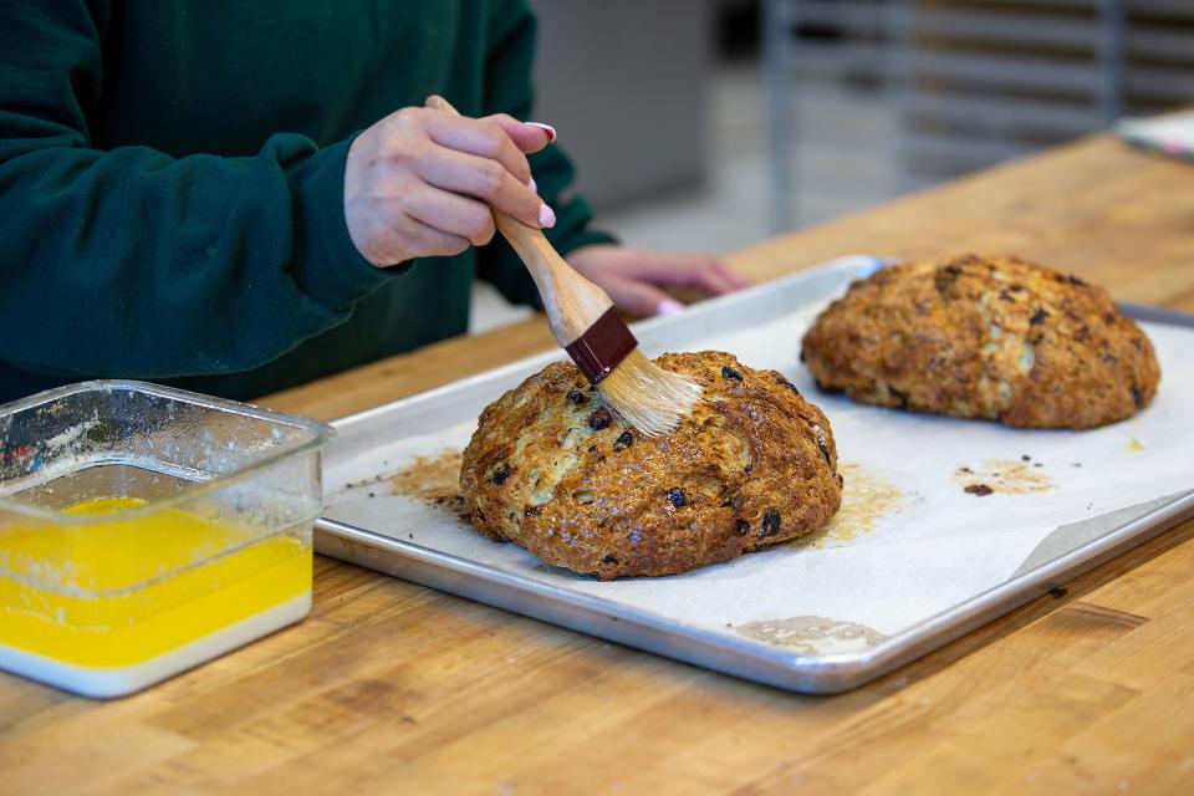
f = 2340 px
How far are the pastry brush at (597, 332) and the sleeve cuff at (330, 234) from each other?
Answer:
My estimate is 5.7 in.
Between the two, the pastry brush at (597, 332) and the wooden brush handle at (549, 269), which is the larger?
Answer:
The pastry brush is the bigger object.
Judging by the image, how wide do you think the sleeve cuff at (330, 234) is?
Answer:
roughly 3.2 in
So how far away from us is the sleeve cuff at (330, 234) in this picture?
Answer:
47.1 in.
